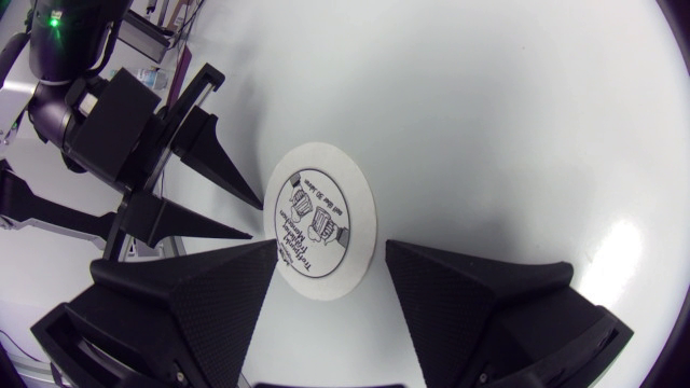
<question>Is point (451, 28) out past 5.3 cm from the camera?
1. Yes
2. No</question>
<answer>1</answer>
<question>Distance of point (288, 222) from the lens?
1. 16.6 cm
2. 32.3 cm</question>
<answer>1</answer>
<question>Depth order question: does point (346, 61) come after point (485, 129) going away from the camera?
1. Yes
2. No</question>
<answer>1</answer>
